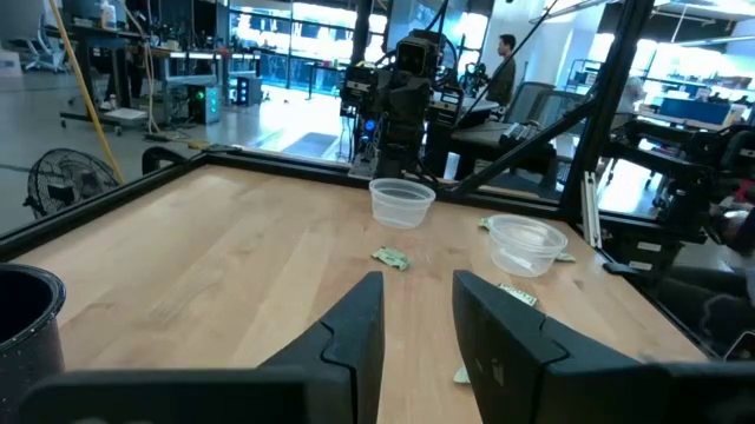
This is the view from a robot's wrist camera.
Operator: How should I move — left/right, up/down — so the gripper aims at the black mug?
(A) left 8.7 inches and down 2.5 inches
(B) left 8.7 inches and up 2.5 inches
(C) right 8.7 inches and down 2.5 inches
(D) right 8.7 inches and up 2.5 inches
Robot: (A)
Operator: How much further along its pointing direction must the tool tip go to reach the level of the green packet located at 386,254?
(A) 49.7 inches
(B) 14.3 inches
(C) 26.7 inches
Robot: (B)
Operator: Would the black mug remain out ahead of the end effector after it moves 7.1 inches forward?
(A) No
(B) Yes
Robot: (A)
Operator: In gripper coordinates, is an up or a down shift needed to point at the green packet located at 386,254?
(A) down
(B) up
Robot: (A)
